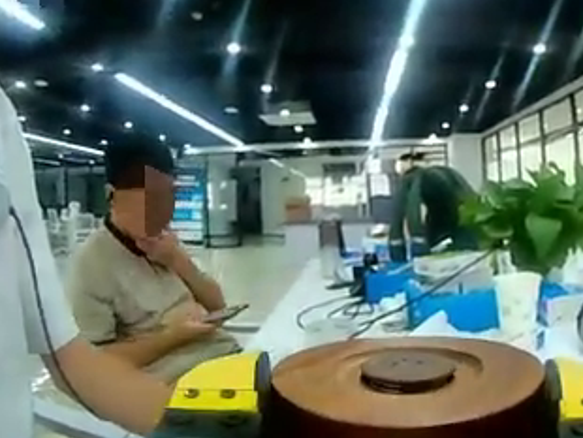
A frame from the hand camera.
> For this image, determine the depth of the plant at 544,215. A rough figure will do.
about 0.6 m
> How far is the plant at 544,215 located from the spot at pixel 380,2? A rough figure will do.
about 2.9 m
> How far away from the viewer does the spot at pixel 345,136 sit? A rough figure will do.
about 5.3 m
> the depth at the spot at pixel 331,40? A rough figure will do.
about 3.6 m
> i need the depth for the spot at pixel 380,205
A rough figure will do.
about 5.2 m
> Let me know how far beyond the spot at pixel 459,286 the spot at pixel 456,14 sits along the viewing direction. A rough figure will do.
about 2.3 m
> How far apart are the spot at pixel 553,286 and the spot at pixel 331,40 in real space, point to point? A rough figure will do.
about 3.6 m
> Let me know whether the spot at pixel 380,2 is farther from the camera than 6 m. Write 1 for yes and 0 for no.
0
